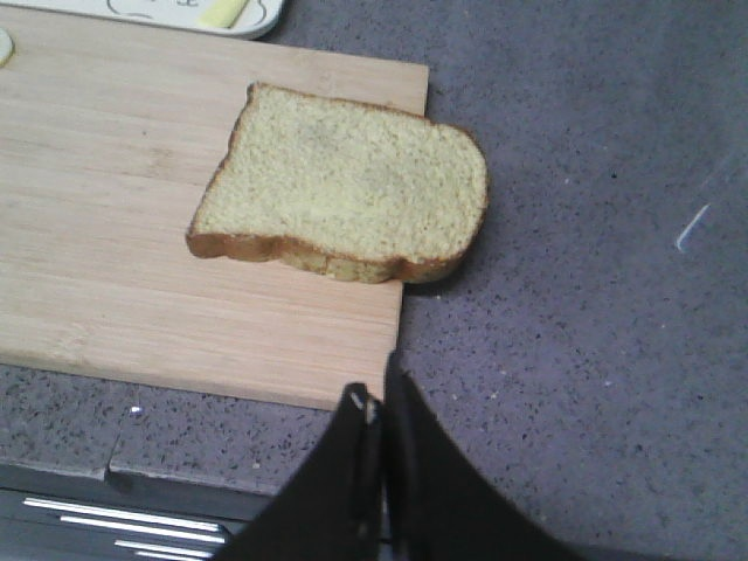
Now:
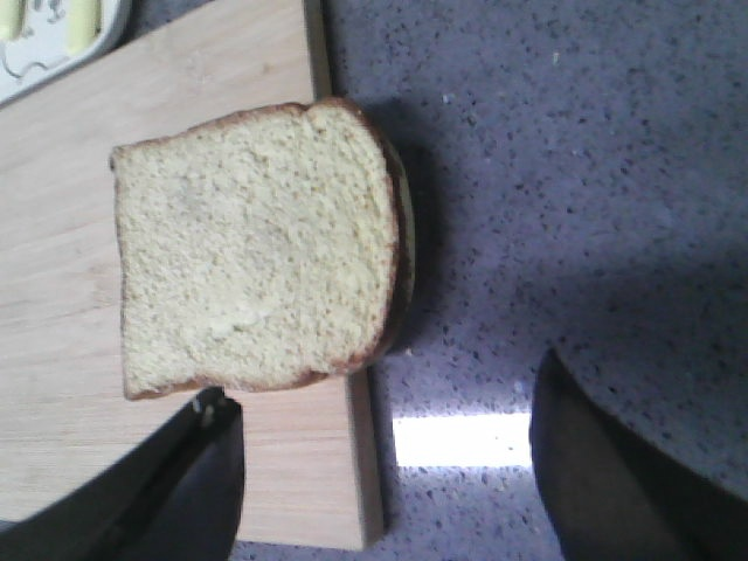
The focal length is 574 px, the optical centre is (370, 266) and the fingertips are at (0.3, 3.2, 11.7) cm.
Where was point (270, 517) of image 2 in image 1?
[292, 369]
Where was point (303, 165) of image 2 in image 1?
[427, 148]
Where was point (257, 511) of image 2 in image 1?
[279, 363]
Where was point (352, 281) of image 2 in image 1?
[448, 218]
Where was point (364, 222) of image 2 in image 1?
[464, 191]
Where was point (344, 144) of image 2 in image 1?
[459, 149]
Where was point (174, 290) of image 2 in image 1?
[282, 178]
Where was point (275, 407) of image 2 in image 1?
[329, 292]
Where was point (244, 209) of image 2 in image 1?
[370, 154]
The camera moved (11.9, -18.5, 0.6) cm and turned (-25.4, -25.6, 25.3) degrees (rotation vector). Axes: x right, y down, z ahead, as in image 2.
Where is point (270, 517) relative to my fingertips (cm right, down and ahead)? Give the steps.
Same point in image 1: (292, 369)
Lens distortion: small
Without the rotation = (292, 369) rotated by (25.4, 25.6, -25.3) degrees = (548, 77)
Parallax in y = 77 − 517 = -440 px
Pixels from centre = 77 − 266 = -189 px
Depth = (focal length × move down − pixels from centre × move ahead) ÷ parallax = (574 × (-18.5) − (-189) × 0.6) ÷ (-440) = (-10619 − (-113.4)) ÷ (-440) = -10505.6 ÷ (-440) = 23.9 cm
Right of the camera ≈ -4.1 cm
Down from the camera ≈ 10.3 cm
Offset = (right, down, depth) − fingertips = (-4.1, 10.3, 23.9) − (0.3, 3.2, 11.7) = (-4.4, 7.1, 12.2) cm
Between the fingers? no
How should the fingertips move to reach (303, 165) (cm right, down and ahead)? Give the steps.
Same point in image 1: (427, 148)
Lens distortion: small
Without the rotation = (427, 148) rotated by (25.4, 25.6, -25.3) degrees = (608, -303)
Parallax in y = -303 − 165 = -468 px
Pixels from centre = -303 − 266 = -569 px
Depth = (focal length × move down − pixels from centre × move ahead) ÷ parallax = (574 × (-18.5) − (-569) × 0.6) ÷ (-468) = (-10619 − (-341.4)) ÷ (-468) = -10277.6 ÷ (-468) = 22.0 cm
Right of the camera = (x − centre x) × depth ÷ focal length = (303 − 370) × 22.0 ÷ 574 = -2.6 cm
Down from the camera = (y − centre y) × depth ÷ focal length = (165 − 266) × 22.0 ÷ 574 = -3.9 cm
Offset = (right, down, depth) − fingertips = (-2.6, -3.9, 22.0) − (0.3, 3.2, 11.7) = (-2.9, -7.1, 10.3) cm
Between the fingers? no
